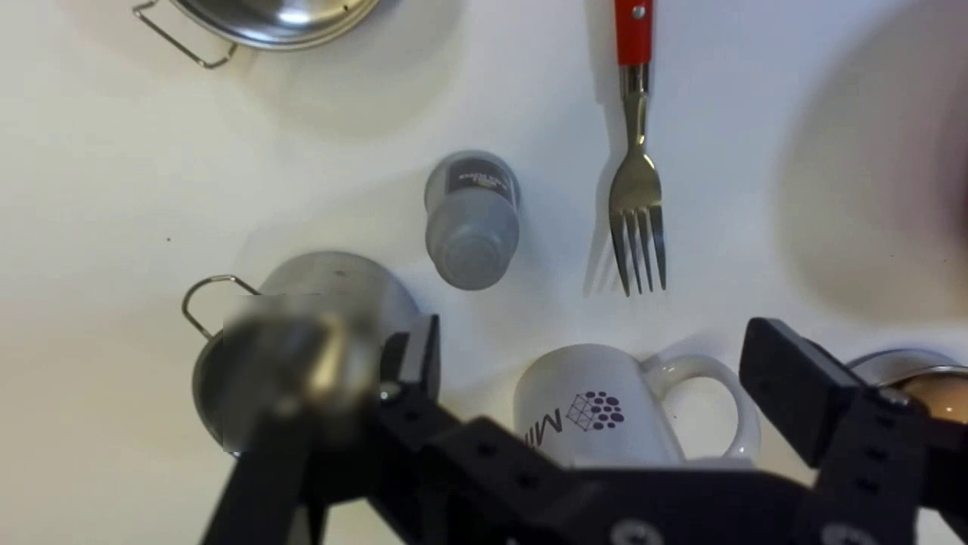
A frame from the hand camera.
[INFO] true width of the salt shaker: 34 mm
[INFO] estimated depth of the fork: 248 mm
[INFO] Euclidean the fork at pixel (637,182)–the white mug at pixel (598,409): 101 mm
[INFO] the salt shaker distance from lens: 196 mm
